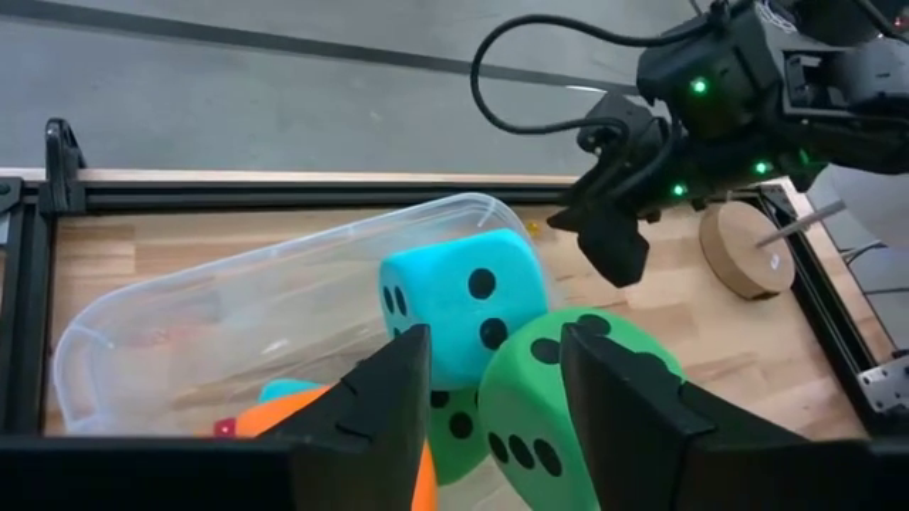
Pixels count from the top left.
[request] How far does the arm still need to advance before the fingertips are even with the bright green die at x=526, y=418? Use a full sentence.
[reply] In the gripper's forward direction, the gap from the tips to the bright green die at x=526, y=418 measures 7.1cm.
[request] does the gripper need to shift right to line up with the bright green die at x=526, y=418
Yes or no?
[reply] Yes
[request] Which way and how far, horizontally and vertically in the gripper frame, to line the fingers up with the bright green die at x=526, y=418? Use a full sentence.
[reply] The alignment correction needed for the bright green die at x=526, y=418 in the tool frame is 2.0cm right and 8.0cm down.
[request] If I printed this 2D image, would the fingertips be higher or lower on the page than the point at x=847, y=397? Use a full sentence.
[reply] The fingertips are higher in the 2D image.
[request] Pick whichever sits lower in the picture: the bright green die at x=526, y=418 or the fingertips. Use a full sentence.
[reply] The bright green die at x=526, y=418 is lower in the picture.
